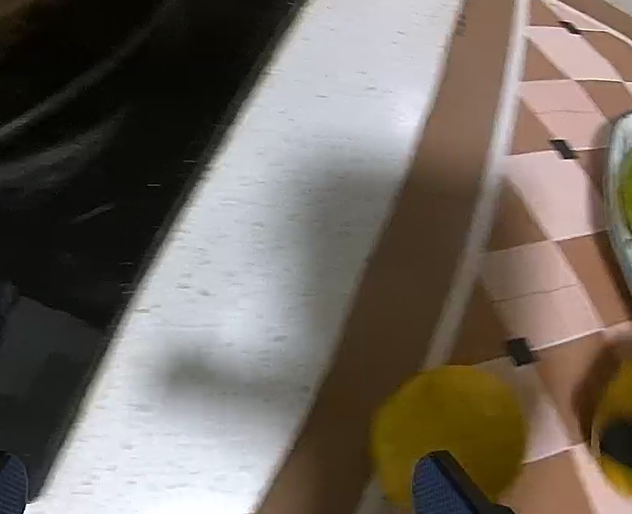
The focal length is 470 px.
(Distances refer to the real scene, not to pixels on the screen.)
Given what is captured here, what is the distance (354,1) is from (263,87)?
9.5 cm

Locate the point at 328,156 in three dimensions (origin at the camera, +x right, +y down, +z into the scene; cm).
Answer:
(0.7, -5.0, 23.1)

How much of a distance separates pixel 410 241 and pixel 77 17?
173 millimetres

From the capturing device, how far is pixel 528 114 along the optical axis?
24.2 centimetres

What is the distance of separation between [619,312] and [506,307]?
0.227 feet

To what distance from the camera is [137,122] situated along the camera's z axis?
233 mm

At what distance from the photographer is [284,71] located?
0.251 m

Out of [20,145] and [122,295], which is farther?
[20,145]

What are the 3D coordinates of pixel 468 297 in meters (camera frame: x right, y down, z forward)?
(0.070, 0.017, 0.206)

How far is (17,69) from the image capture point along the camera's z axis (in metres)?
0.156

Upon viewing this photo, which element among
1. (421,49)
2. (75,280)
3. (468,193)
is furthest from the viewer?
(421,49)

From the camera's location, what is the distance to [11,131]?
0.176 metres

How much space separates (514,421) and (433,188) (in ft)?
0.387

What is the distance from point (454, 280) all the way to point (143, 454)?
0.158 meters

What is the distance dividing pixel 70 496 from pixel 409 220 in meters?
0.204

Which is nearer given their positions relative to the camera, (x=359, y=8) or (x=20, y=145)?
(x=20, y=145)

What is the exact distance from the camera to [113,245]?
20.9 cm

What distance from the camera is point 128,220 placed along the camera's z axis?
21.3 cm

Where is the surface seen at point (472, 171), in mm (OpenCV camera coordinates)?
(80, -44, 228)

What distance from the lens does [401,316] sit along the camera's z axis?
0.203 metres

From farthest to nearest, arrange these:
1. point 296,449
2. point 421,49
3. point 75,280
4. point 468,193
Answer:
1. point 421,49
2. point 468,193
3. point 75,280
4. point 296,449

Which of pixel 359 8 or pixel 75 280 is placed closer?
pixel 75 280

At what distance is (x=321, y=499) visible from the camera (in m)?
0.176
